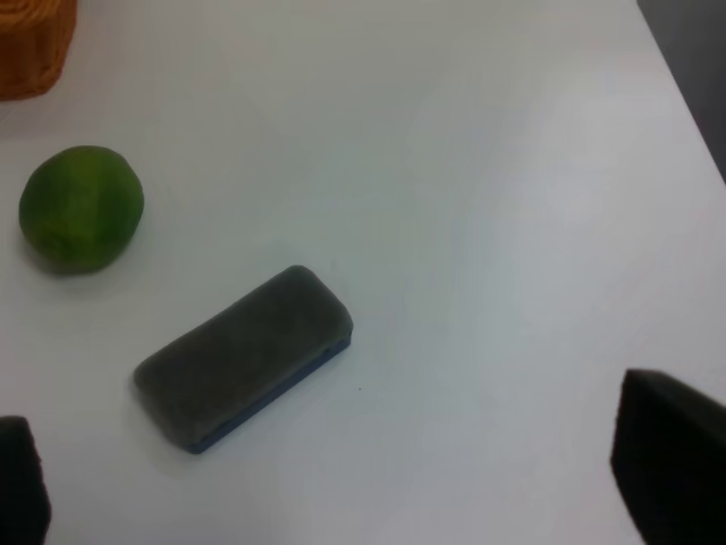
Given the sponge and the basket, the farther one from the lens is the basket.
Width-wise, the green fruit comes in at 57 mm.
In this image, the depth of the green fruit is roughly 310 mm.
